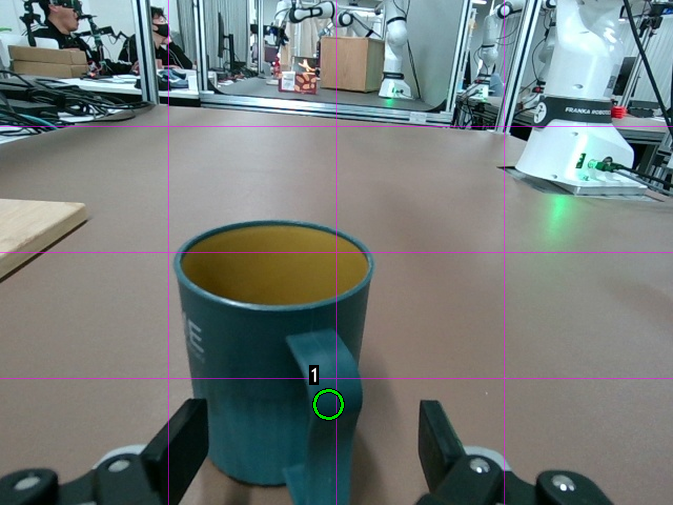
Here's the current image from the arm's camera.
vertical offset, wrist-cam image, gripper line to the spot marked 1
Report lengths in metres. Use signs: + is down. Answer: -0.02
